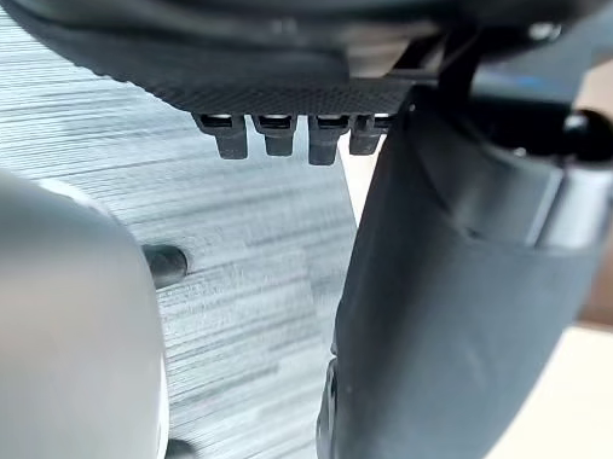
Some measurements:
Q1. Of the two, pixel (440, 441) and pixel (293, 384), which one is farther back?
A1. pixel (293, 384)

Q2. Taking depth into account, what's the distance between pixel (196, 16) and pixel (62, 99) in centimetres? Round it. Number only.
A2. 61

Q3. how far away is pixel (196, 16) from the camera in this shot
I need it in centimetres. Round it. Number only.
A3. 5

